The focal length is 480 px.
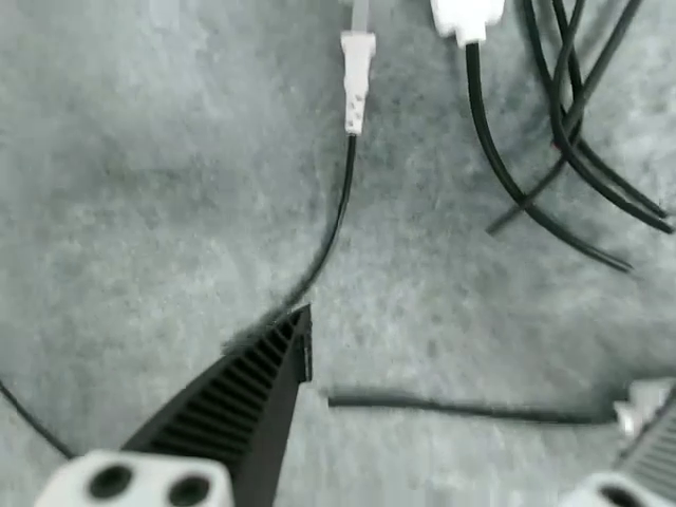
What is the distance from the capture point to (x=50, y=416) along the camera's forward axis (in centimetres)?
25.4

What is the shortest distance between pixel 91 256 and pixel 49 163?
5.1 cm

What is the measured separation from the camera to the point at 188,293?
23.6 centimetres

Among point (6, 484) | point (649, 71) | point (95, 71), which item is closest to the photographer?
point (649, 71)

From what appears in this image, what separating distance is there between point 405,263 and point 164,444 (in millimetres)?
152

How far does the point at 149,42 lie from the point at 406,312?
0.573 ft

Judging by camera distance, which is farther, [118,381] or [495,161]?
[118,381]

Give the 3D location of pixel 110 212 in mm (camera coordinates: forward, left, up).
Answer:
(238, 113, 20)

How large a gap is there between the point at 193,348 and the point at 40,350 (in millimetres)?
85

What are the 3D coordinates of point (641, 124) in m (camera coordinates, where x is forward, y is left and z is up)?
(0.200, -0.128, 0.054)

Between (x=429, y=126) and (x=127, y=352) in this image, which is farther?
(x=127, y=352)

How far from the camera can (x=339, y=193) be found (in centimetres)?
22.1

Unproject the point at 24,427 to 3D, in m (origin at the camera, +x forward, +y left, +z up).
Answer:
(0.257, 0.168, -0.093)

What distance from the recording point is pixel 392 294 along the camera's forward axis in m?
0.220

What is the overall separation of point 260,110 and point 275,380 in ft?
0.499

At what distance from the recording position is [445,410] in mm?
222

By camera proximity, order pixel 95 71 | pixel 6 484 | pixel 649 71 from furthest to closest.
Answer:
pixel 6 484, pixel 95 71, pixel 649 71

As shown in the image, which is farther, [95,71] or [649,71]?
[95,71]

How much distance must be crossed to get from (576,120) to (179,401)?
18.1cm

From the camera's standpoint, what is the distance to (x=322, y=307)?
8.90 inches

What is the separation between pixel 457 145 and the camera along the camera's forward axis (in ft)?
0.694

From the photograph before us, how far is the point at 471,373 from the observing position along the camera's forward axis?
0.717 feet

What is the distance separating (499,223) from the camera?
209 mm
